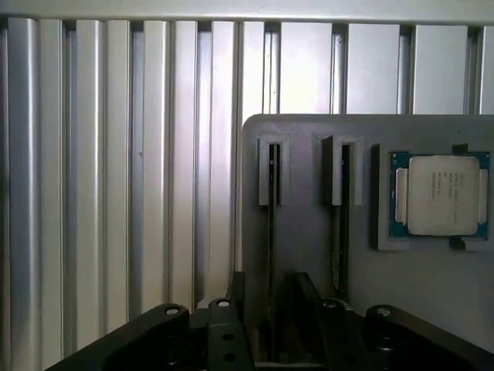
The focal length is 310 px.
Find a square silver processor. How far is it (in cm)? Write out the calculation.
Location: (443, 182)
Endpoints: (444, 155), (444, 235)
Size in the image = 235 - 155 = 80 px
True size ≈ 4.2 cm
Depth = focal length × true size / size in the image = 310 × 4.2 / 80 = 16.3 cm
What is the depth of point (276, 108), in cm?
17.9
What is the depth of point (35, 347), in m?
0.183
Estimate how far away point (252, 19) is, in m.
0.177
